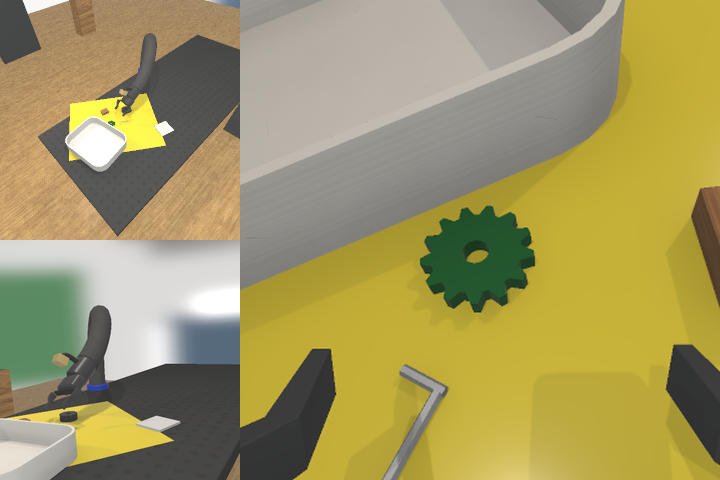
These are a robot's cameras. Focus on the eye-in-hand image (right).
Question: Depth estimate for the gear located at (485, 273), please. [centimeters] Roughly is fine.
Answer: I'd estimate 17 cm.

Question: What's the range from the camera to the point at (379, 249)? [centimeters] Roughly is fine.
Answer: That's 20 cm.

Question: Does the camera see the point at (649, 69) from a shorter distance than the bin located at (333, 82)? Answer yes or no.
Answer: yes

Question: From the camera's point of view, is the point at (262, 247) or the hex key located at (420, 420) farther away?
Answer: The point at (262, 247), I'd say.

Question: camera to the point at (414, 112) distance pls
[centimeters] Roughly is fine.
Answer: 16 cm.

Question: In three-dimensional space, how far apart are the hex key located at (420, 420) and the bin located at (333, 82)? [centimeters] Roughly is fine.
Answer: Just about 20 cm.

